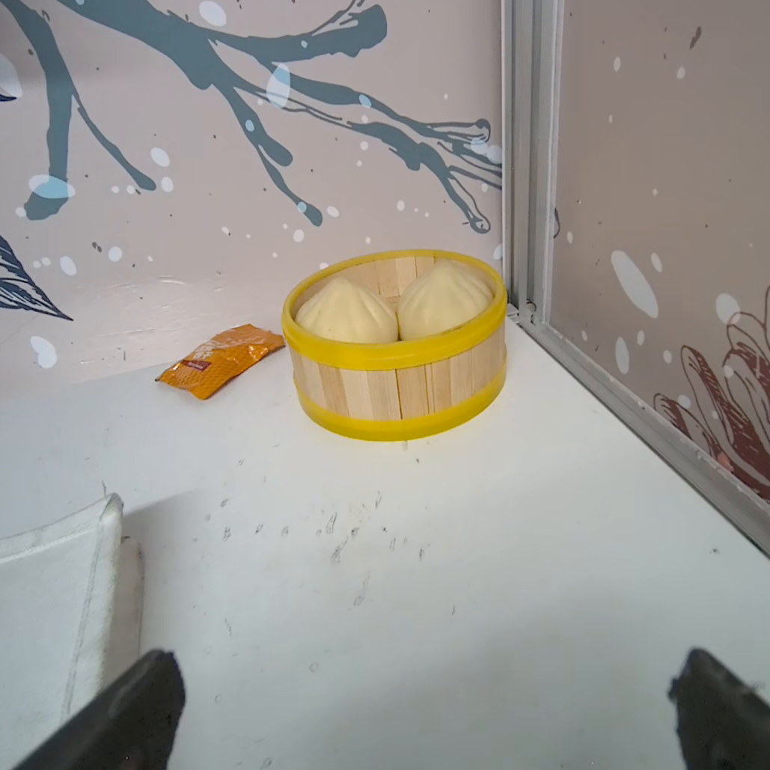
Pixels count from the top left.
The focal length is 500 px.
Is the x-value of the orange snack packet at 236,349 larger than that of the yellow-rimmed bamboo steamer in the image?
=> no
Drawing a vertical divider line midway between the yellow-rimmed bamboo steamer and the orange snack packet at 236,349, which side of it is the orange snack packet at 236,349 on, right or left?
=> left
